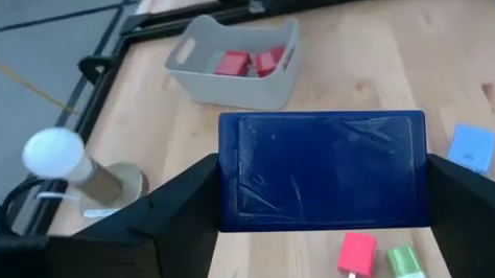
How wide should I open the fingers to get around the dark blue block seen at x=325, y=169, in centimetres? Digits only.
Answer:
3.3
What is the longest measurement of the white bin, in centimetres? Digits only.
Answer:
21.2
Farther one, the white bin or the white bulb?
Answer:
white bin
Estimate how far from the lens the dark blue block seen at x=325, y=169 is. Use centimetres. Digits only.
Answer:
9.7
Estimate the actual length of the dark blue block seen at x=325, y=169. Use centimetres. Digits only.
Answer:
5.9
